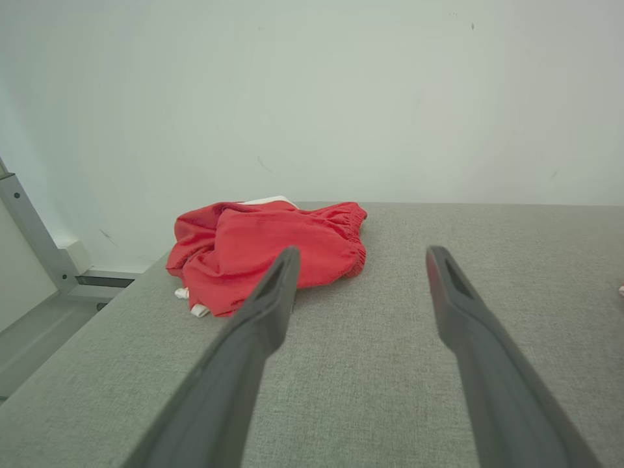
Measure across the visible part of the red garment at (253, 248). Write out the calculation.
Physical size ≈ 21.5 cm
Endpoints: (171, 274), (366, 215)
Apparent size = √((366 − 171)² + (274 − 215)²) = 204 px
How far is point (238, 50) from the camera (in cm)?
56.1
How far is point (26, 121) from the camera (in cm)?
67.9
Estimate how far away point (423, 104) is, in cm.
56.6
